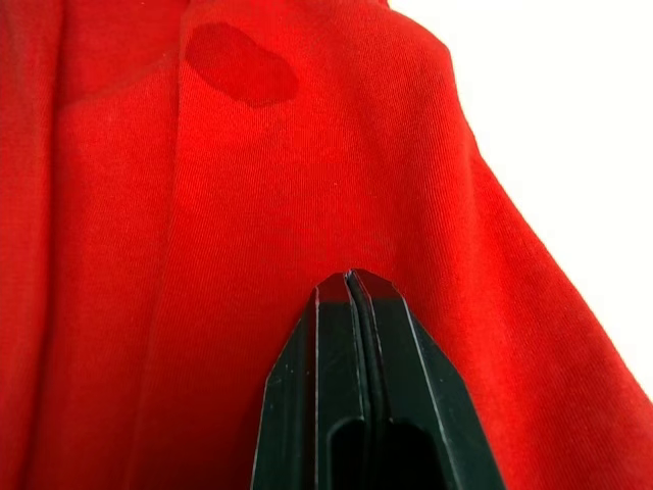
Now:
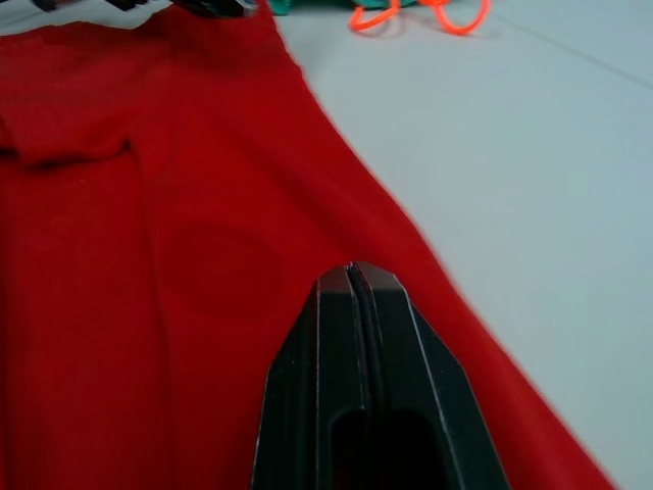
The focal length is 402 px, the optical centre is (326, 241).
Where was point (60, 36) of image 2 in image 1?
out of view
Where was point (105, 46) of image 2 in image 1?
out of view
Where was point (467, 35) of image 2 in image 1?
out of view
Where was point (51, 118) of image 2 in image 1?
out of view
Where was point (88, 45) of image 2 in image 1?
out of view
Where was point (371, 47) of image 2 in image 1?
out of view
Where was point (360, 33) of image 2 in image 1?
out of view
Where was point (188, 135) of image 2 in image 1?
out of view
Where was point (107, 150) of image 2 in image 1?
out of view
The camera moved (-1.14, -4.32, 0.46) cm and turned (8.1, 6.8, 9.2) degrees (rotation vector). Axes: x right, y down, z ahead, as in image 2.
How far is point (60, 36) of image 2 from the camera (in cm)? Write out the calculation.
Same point in image 1: out of view, so can't triangulate
Depth: about 24.0 cm
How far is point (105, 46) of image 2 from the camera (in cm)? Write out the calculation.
Same point in image 1: out of view, so can't triangulate
Depth: about 23.3 cm
